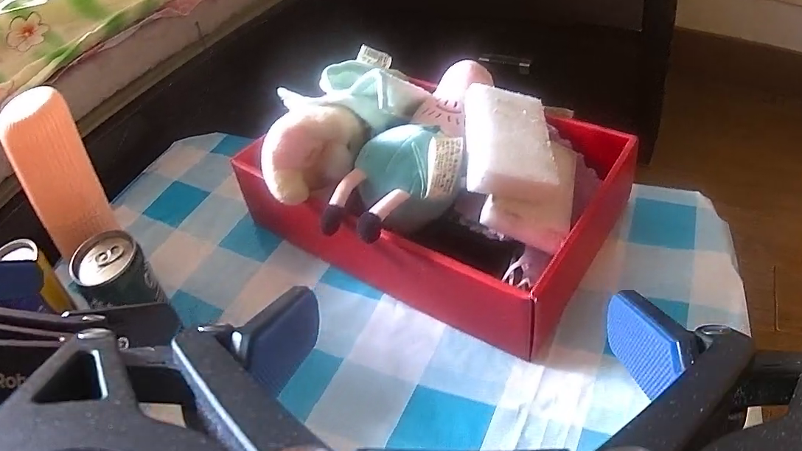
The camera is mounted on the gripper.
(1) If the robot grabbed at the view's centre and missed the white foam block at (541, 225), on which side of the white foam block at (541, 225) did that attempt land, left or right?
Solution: Left
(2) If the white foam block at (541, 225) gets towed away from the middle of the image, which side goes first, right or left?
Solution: Right
